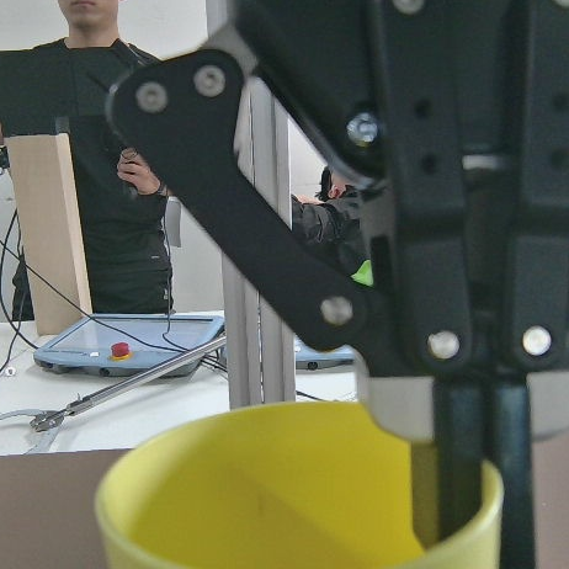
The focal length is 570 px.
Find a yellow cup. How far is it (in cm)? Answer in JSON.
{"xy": [293, 485], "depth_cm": 14.9}
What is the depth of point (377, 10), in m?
0.11
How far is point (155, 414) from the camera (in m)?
0.84
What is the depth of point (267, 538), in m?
0.14
